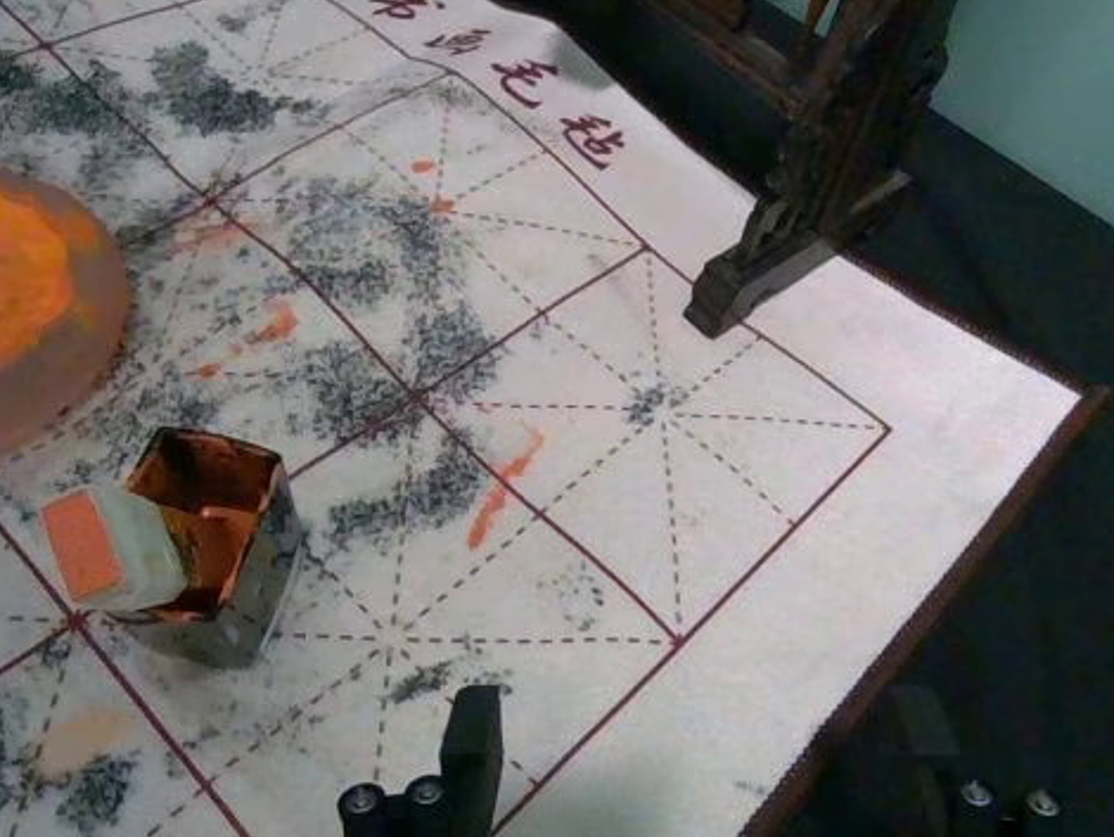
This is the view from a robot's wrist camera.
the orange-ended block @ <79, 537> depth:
14 cm
